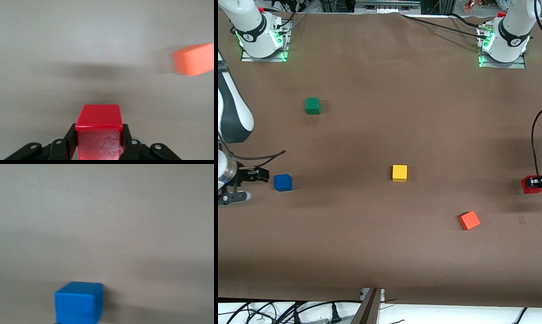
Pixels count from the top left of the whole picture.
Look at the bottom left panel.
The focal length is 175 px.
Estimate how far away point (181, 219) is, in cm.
23.1
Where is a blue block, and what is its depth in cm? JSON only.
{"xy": [79, 306], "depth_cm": 20.8}
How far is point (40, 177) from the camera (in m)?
0.234
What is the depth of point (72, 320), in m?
0.212
